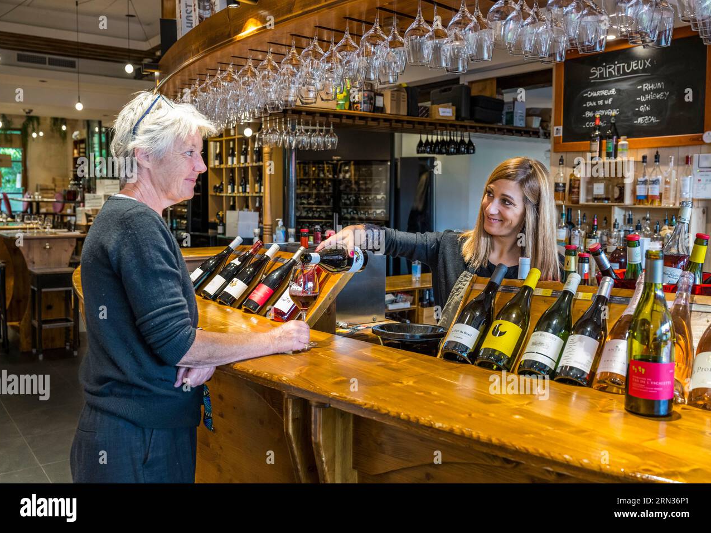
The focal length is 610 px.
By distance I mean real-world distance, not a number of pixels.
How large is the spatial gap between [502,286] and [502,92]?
8.59m

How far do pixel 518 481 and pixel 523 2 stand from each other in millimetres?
1482

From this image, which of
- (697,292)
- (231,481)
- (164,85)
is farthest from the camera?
(164,85)

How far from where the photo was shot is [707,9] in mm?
1658

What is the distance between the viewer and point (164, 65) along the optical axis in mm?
4272

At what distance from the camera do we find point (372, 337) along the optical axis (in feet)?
9.61

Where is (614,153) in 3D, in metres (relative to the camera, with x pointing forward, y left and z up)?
(5.15, -2.20, 0.96)

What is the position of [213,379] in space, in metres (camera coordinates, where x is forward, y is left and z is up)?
(2.26, 0.53, -0.42)

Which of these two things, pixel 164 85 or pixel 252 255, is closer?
pixel 252 255

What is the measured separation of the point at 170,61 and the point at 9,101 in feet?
34.6

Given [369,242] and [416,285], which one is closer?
[369,242]

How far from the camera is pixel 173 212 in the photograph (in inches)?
442

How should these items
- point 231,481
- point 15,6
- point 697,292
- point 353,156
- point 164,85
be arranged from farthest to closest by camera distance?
point 15,6 → point 353,156 → point 164,85 → point 231,481 → point 697,292

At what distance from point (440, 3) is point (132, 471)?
1.82m

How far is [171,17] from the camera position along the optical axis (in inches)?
216

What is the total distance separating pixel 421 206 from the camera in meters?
7.82

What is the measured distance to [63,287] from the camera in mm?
6012

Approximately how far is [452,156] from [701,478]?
7.77m

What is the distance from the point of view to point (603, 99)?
5.42m

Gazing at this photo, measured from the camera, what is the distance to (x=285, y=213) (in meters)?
6.77

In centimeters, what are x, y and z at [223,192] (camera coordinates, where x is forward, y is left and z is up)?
(1002, 217, 123)

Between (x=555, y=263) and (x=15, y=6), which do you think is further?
(x=15, y=6)

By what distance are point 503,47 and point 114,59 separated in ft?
33.6
